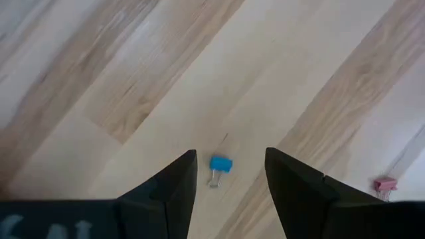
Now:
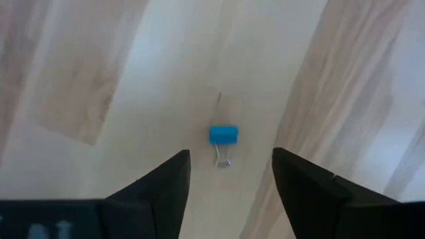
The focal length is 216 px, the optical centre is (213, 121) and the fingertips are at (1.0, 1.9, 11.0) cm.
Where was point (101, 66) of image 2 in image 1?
[149, 89]
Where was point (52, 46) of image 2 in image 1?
[120, 64]
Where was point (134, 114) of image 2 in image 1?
[160, 130]
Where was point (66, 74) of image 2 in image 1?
[122, 87]
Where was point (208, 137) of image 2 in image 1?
[209, 163]
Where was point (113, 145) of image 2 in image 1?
[137, 149]
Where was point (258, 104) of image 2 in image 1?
[252, 148]
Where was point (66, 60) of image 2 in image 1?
[126, 77]
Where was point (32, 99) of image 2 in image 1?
[92, 96]
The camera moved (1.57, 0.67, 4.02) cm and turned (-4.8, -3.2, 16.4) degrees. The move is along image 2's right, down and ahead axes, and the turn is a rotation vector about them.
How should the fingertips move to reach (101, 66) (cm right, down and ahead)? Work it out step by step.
In image 1: (149, 89)
Lens distortion: small
With the camera's turn undone = (149, 89) rotated by (4.8, 3.2, -16.4) degrees = (152, 89)
Shift in x = 152 - 101 = 51 px
Pixels from centre = 152 - 213 = -61 px
Depth = (focal length * move right - pixels from centre * move ahead) / shift = (216 * 1.57 - (-61) * 4.02) / 51 = (339.12 - (-245.22)) / 51 = 584.34 / 51 = 11.5 cm
Right of the camera = (x - centre x) * depth / focal length = (101 - 213) * 11.5 / 216 = -6.0 cm
Down from the camera = (y - centre y) * depth / focal length = (66 - 121) * 11.5 / 216 = -2.9 cm
From the fingertips = (right, down, depth) - fingertips = (-6.0, -2.9, 11.5) - (1.0, 1.9, 11.0) = (-7.0, -4.8, 0.5) cm
Between the fingers? no
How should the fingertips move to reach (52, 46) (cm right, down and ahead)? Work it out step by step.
In image 1: (120, 64)
Lens distortion: small
With the camera's turn undone = (120, 64) rotated by (4.8, 3.2, -16.4) degrees = (117, 73)
Shift in x = 117 - 52 = 65 px
Pixels from centre = 117 - 213 = -96 px
Depth = (focal length * move right - pixels from centre * move ahead) / shift = (216 * 1.57 - (-96) * 4.02) / 65 = (339.12 - (-385.92)) / 65 = 725.04 / 65 = 11.2 cm
Right of the camera ≈ -8.5 cm
Down from the camera ≈ -3.9 cm
From the fingertips = (right, down, depth) - fingertips = (-8.5, -3.9, 11.2) - (1.0, 1.9, 11.0) = (-9.5, -5.8, 0.2) cm
Between the fingers? no
